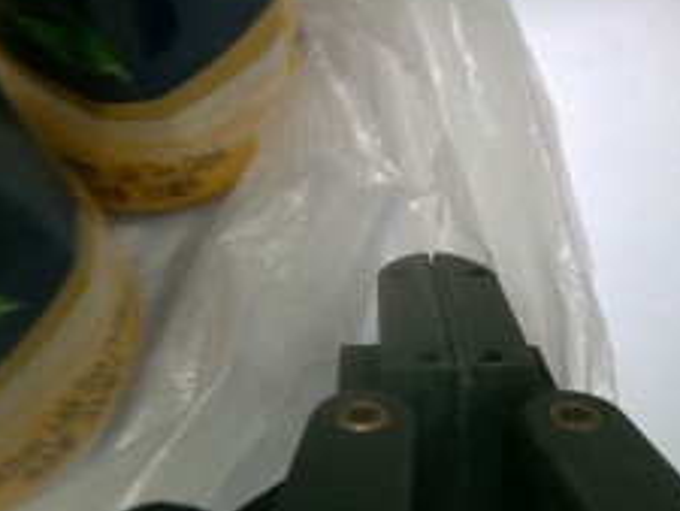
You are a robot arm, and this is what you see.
Can you tell how far the spot at pixel (234, 219) is from the camera?
A) 7.7 in B) 5.3 in
-> B)
For this photo, is the spot at pixel (433, 449) or the spot at pixel (327, 37) closer to the camera?
A) the spot at pixel (433, 449) B) the spot at pixel (327, 37)
-> A)
What distance is the spot at pixel (575, 412) from the camera at?
A) 4.7 in B) 1.1 in C) 1.7 in D) 2.9 in
-> D)
Tell me if the spot at pixel (318, 125) is farther away than the spot at pixel (605, 439).
A) Yes B) No
-> A)
please estimate depth for the spot at pixel (569, 43)
A) 1.8 in B) 3.4 in C) 6.3 in D) 11.9 in
-> C)
What is the true 3D distance from the spot at pixel (318, 125) to the spot at pixel (433, 449)?
A) 3.4 in B) 1.6 in
-> A)
